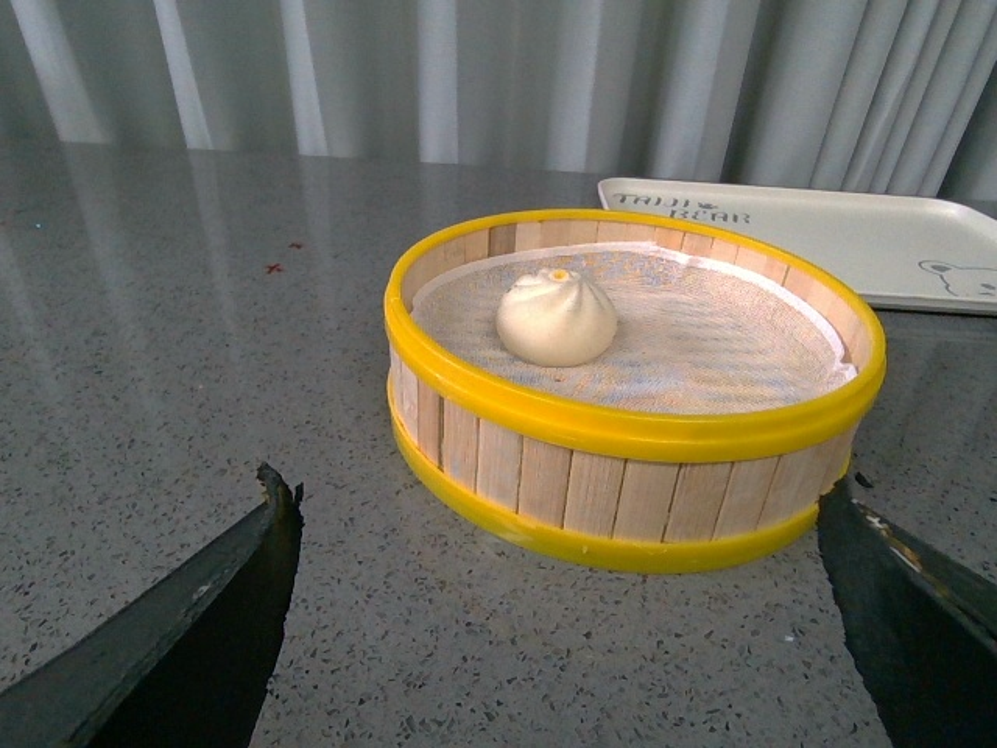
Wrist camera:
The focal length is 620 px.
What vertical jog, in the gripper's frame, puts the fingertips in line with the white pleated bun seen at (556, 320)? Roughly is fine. Move the gripper 5 centimeters down.
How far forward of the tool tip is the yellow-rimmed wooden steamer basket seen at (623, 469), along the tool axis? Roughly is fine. Roughly 8 centimeters.
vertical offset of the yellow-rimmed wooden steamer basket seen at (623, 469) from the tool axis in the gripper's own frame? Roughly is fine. Go 6 centimeters down.
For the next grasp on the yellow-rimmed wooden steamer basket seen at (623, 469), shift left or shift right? Confirmed: right.
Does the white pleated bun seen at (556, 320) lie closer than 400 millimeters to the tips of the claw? Yes
